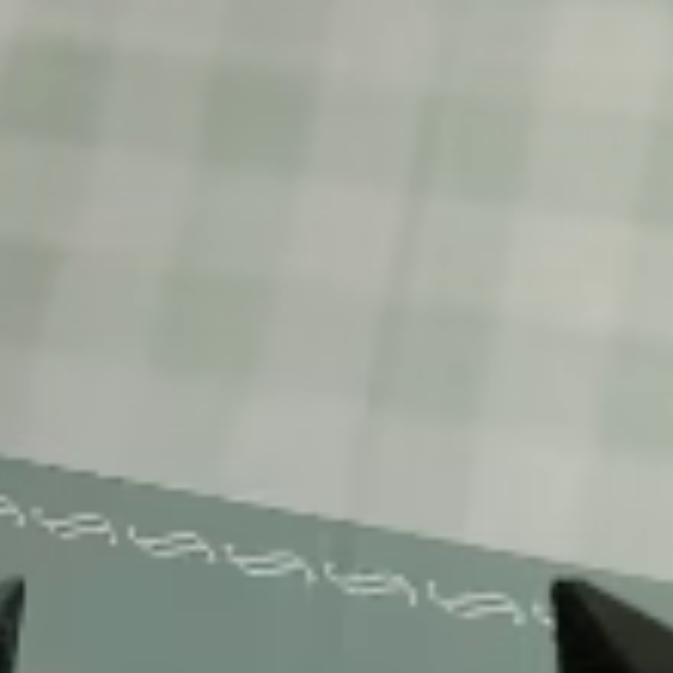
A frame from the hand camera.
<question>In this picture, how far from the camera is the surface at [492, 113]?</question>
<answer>0.500 meters</answer>
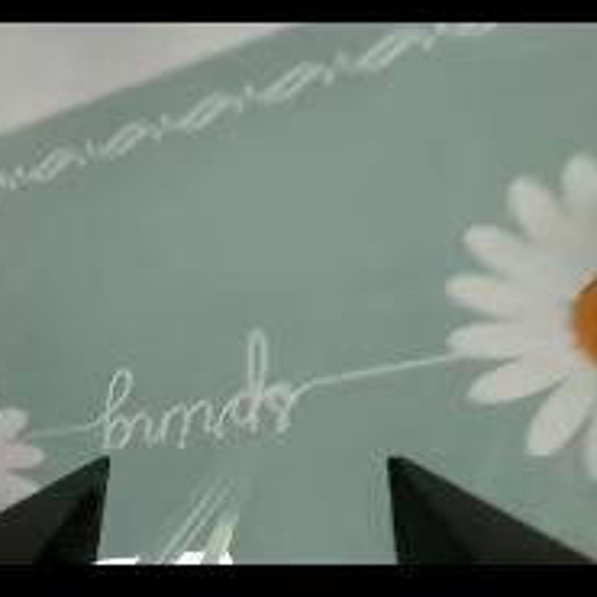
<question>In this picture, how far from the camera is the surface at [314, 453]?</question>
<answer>0.320 meters</answer>
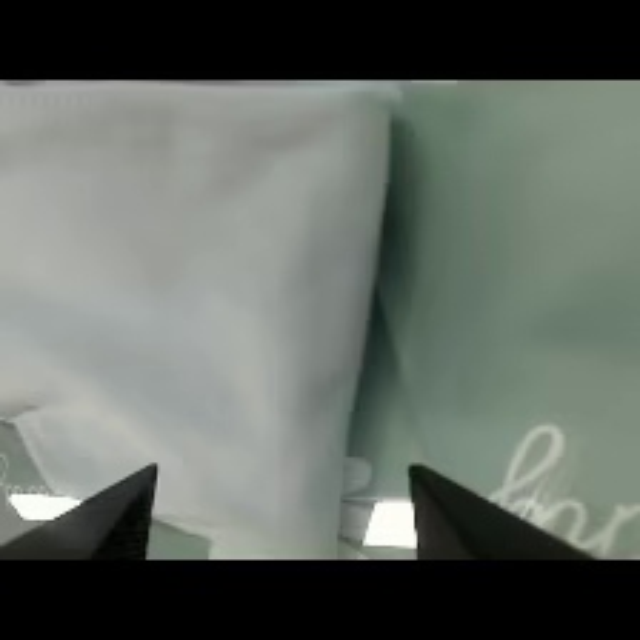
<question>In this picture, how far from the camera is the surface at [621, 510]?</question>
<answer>0.172 meters</answer>
